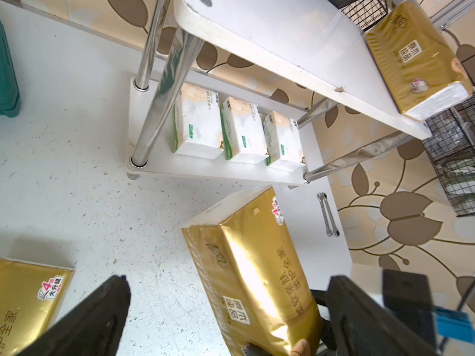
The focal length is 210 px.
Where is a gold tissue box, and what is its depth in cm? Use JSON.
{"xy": [241, 248], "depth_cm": 17.0}
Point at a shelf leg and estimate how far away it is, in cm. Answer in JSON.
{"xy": [187, 45], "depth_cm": 17.9}
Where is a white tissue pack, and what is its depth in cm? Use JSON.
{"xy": [199, 138], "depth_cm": 39.0}
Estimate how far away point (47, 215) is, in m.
0.332
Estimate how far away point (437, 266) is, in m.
0.576
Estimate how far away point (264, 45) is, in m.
0.180
